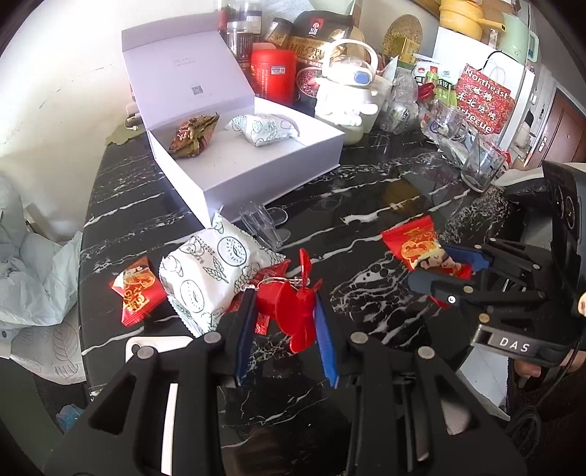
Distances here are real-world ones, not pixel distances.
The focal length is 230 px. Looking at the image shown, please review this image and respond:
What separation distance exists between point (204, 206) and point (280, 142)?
21.7cm

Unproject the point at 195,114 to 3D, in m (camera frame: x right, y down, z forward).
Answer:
(-0.158, -0.210, 0.331)

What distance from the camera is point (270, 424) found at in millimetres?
126

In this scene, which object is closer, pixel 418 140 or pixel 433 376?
pixel 433 376

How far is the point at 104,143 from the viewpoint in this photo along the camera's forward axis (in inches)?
17.72

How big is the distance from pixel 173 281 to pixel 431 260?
0.674 feet

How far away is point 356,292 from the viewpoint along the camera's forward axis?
20.6 cm

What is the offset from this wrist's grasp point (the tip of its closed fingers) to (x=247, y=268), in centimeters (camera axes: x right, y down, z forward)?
(-3.0, -0.8, 4.3)

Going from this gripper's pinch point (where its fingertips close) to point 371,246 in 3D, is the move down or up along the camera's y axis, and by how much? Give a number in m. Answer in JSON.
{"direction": "up", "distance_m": 0.022}

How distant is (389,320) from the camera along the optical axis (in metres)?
0.19

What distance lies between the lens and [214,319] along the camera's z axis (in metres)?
0.16

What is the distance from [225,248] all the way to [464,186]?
0.48m

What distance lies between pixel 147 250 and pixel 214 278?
0.372 feet

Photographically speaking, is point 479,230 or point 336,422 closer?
point 336,422

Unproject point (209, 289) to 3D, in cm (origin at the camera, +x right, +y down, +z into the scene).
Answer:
(-5.8, 4.2, 16.0)

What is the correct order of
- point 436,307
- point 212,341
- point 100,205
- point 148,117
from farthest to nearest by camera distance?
point 148,117, point 100,205, point 436,307, point 212,341

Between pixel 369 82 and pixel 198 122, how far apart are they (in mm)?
281

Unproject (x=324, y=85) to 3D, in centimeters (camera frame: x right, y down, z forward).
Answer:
(6.4, -25.0, 31.5)

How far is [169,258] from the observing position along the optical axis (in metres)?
0.17

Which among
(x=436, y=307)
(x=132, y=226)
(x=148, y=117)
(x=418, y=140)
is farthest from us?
(x=418, y=140)

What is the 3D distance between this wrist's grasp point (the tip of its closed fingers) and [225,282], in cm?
5.8

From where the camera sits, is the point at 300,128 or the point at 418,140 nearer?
the point at 300,128

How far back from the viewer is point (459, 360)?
6.07 inches

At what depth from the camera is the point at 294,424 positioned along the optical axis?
12.7 cm

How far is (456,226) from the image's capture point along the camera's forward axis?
277mm

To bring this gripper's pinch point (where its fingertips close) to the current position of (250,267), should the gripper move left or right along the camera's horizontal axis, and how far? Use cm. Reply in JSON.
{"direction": "left", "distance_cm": 2.8}

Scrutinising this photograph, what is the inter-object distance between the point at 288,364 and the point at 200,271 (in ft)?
0.34
